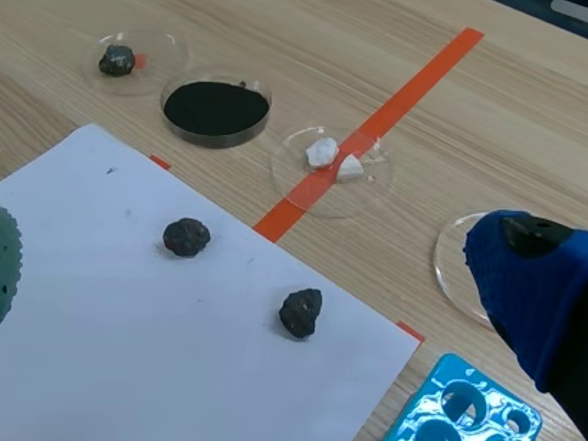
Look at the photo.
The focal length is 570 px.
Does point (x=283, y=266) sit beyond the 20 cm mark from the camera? yes
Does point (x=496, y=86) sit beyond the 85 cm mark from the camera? no
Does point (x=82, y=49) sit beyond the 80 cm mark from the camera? no
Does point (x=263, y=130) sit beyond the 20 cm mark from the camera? yes
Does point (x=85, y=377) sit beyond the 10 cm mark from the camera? yes
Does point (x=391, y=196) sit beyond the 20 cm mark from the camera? yes
